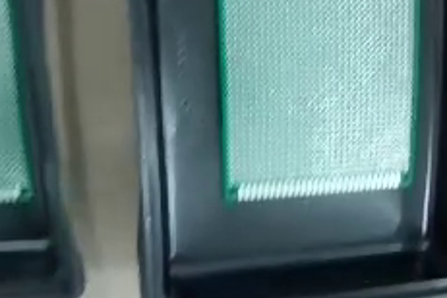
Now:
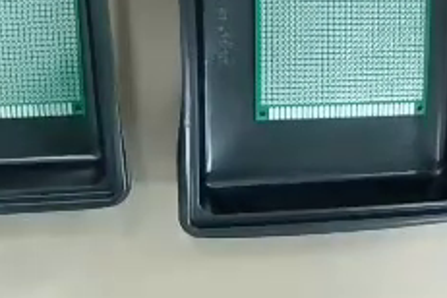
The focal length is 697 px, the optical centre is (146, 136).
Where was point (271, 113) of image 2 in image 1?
[241, 192]
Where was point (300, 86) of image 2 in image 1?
[273, 162]
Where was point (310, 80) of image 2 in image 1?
[284, 155]
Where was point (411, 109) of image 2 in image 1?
[395, 182]
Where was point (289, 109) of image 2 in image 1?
[261, 187]
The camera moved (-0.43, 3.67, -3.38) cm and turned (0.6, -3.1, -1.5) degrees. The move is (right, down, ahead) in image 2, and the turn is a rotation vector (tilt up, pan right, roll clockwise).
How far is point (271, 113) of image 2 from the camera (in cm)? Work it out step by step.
Match in image 1: (241, 192)
Lens distortion: small
Corrected for the turn = (241, 192) rotated by (-0.6, 3.1, 1.5) degrees = (278, 203)
Shift in y = 203 - 113 = 90 px
Pixels from centre = 203 - 136 = 67 px
Depth = (focal length * move down - pixels from centre * move ahead) / shift = (697 * 3.67 - 67 * (-3.38)) / 90 = (2557.99 - (-226.46)) / 90 = 2784.45 / 90 = 30.9 cm
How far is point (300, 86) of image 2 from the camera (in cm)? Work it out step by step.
Match in image 1: (273, 162)
Lens distortion: small
Corrected for the turn = (273, 162) rotated by (-0.6, 3.1, 1.5) degrees = (312, 174)
Shift in y = 174 - 86 = 88 px
Pixels from centre = 174 - 136 = 38 px
Depth = (focal length * move down - pixels from centre * move ahead) / shift = (697 * 3.67 - 38 * (-3.38)) / 88 = (2557.99 - (-128.44)) / 88 = 2686.43 / 88 = 30.5 cm
